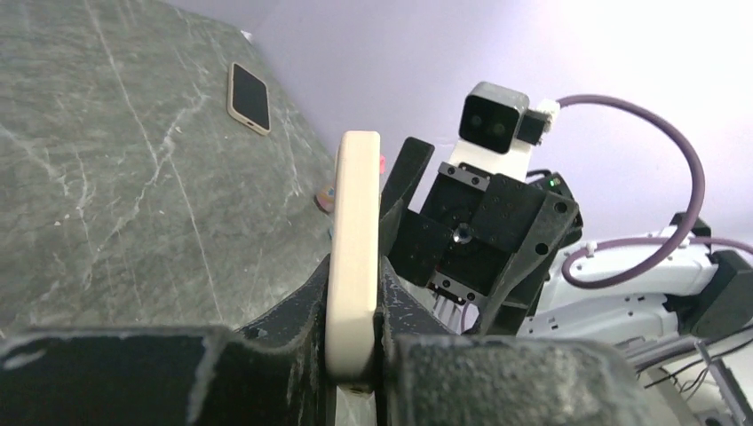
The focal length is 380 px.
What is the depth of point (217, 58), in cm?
65.8
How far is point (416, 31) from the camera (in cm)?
74.3
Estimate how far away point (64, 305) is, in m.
0.28
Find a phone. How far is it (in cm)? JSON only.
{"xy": [247, 88], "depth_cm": 65.6}
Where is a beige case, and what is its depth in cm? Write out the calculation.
Location: (353, 259)
Opposite edges: (330, 256), (378, 259)
Span in pixels = sqrt((378 - 330)^2 + (259 - 256)^2) = 48 px
True span: about 1.2 cm
Distance = focal length * true span / span in pixels = 380 * 1.2 / 48 = 9.5 cm
